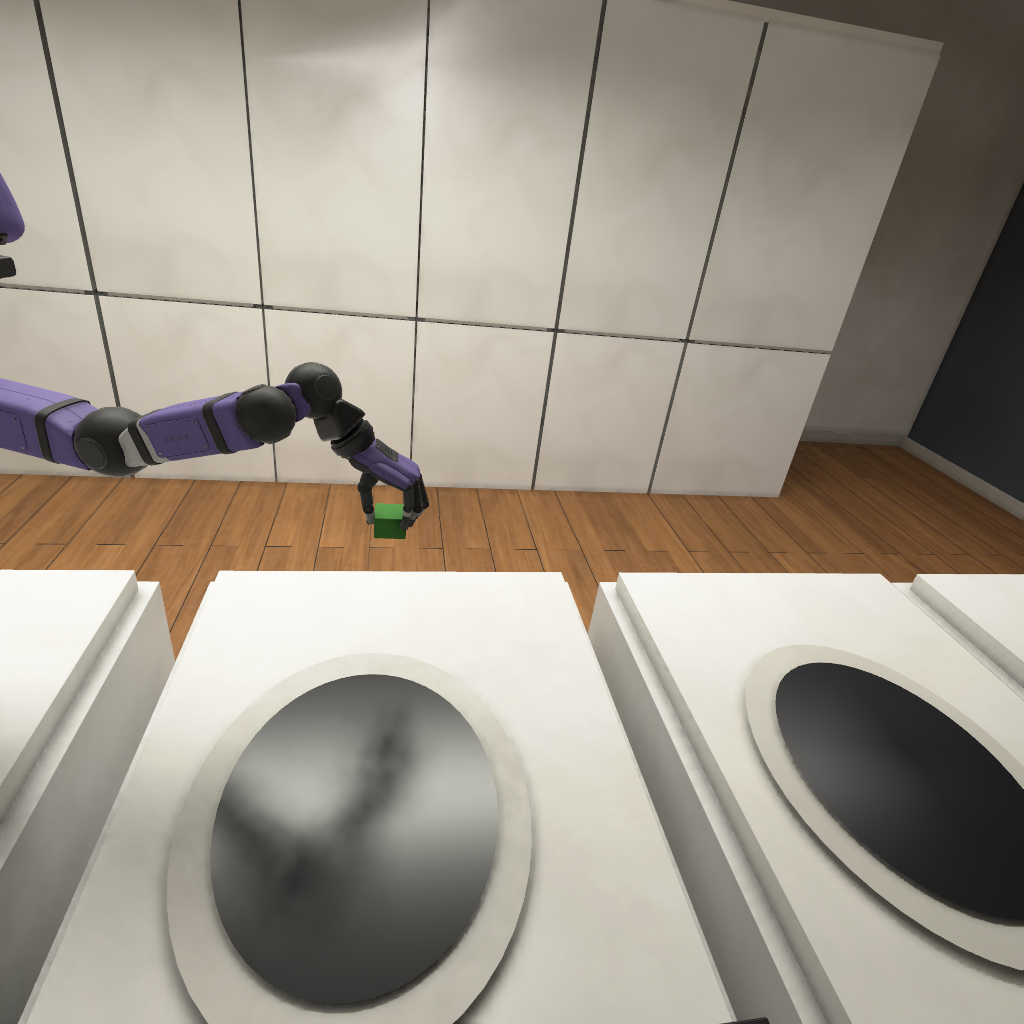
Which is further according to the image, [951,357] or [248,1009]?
[951,357]

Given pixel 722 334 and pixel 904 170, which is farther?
pixel 904 170

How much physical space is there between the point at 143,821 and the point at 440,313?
2.76m

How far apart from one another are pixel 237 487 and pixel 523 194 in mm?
2121

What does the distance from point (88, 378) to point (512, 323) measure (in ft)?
6.98

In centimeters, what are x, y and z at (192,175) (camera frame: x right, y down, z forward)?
(-139.7, -147.2, 272.4)

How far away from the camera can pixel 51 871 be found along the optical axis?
919 mm

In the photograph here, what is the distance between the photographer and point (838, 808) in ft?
3.07

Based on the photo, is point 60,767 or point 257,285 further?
point 257,285

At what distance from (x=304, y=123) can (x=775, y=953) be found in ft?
10.46

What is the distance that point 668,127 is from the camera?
9.569 feet

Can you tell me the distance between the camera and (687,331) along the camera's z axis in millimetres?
3473

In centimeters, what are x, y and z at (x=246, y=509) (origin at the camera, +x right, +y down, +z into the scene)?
(-137.0, -1.3, 321.4)

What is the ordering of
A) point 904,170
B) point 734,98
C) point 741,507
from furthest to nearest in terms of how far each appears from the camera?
point 904,170, point 741,507, point 734,98

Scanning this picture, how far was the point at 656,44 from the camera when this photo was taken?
108.14 inches

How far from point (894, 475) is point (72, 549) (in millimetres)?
5212

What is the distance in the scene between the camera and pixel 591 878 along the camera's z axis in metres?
0.82

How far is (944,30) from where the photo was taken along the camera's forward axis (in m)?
3.82

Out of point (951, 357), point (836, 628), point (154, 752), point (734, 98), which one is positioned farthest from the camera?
point (951, 357)

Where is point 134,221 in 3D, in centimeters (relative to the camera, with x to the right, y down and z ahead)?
(-168.2, -129.5, 277.5)

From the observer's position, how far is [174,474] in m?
3.38

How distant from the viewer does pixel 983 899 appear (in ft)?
2.75

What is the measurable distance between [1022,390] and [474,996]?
17.437 ft
